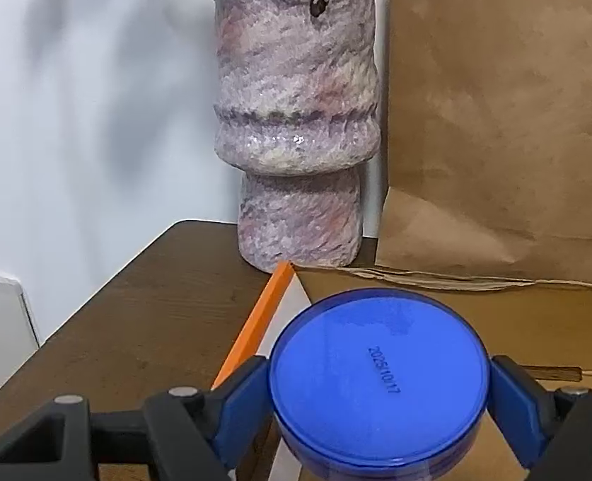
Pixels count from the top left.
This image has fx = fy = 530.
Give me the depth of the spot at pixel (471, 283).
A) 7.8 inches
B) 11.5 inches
B
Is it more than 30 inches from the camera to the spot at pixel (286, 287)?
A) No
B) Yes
A
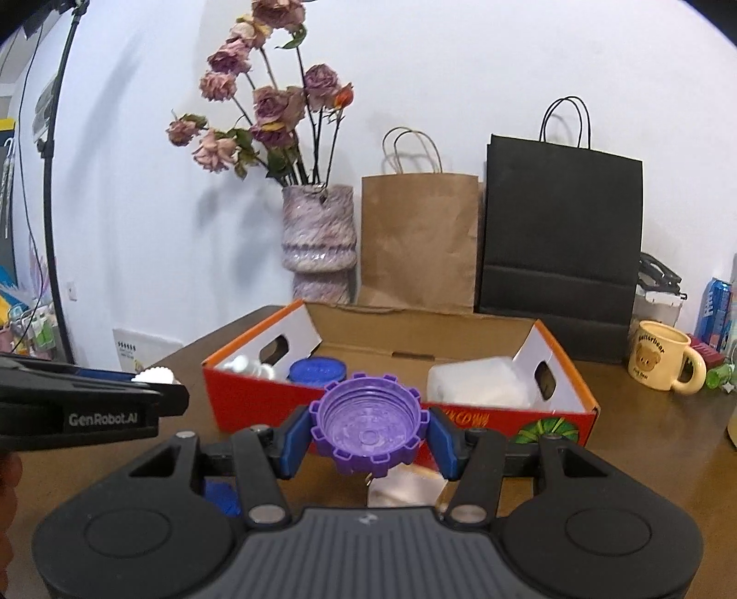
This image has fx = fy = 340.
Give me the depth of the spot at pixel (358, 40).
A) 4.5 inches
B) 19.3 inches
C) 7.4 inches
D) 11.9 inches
B
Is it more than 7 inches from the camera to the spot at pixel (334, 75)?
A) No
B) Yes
B
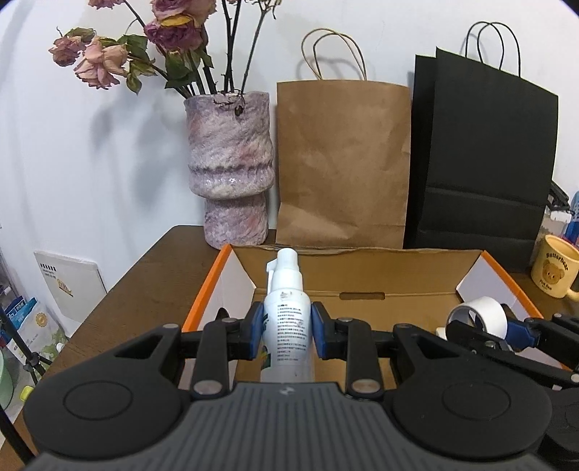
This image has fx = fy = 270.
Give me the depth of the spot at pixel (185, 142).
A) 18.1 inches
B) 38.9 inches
A
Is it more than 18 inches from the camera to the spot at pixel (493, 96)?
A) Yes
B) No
B
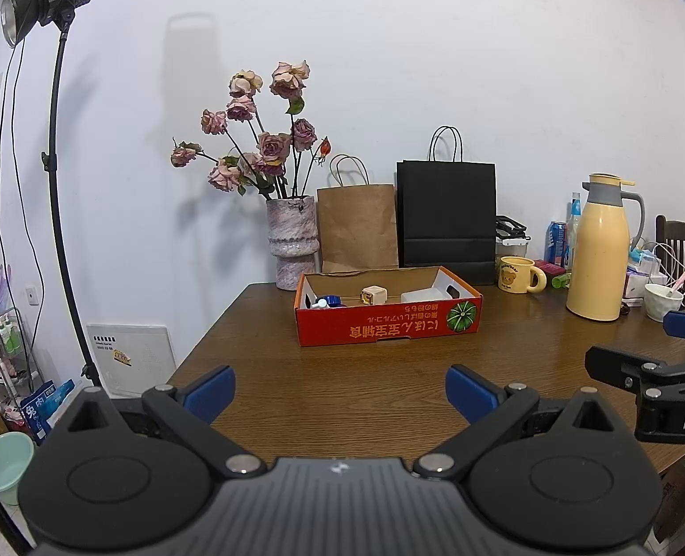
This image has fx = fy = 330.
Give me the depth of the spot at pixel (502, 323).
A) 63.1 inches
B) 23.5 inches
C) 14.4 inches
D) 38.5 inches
B
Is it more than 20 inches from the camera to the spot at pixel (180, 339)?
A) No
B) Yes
B
